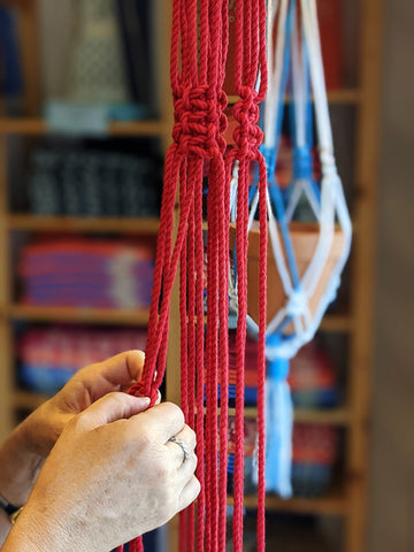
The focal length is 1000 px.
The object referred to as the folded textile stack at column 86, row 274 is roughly 1 ft long.
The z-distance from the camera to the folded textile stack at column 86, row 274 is 7 ft.
